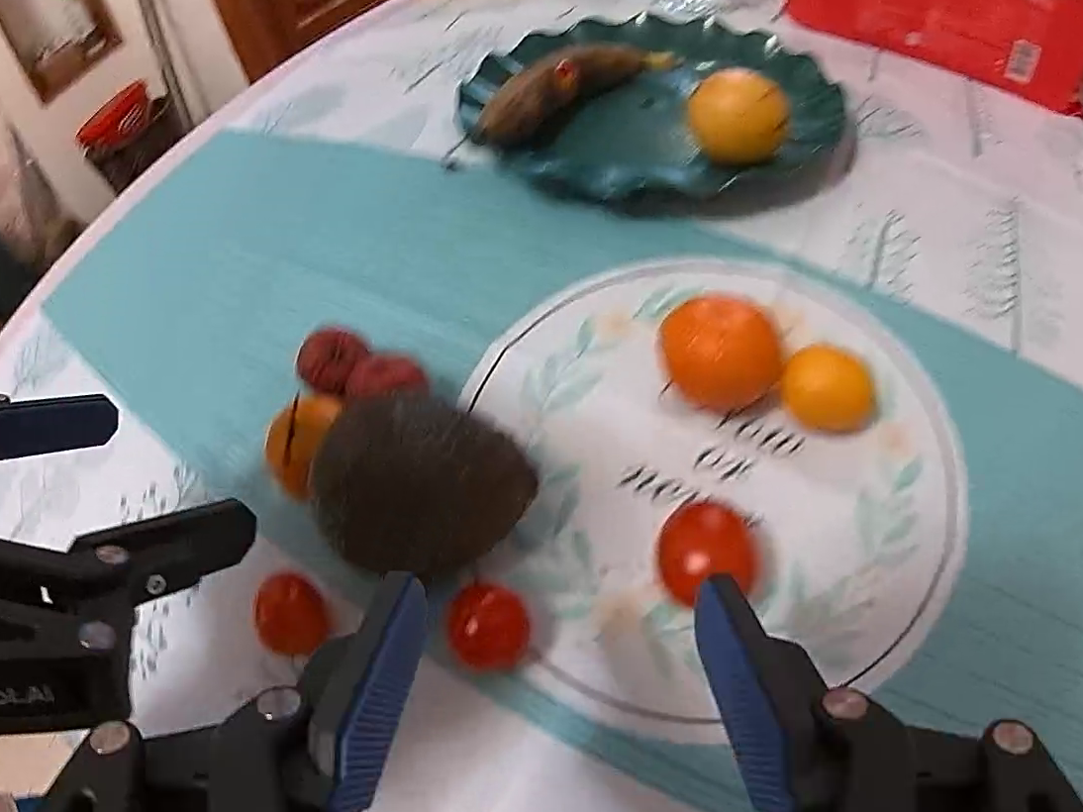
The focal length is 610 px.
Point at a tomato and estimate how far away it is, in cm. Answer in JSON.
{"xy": [704, 551], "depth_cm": 17.5}
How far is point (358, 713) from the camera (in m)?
0.073
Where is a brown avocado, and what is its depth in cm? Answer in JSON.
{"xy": [418, 484], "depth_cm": 16.8}
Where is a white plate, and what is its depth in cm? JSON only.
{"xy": [884, 538], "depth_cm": 19.3}
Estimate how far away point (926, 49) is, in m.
0.371
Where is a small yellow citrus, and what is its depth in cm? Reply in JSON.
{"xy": [828, 387], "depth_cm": 20.1}
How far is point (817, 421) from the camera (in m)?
0.207
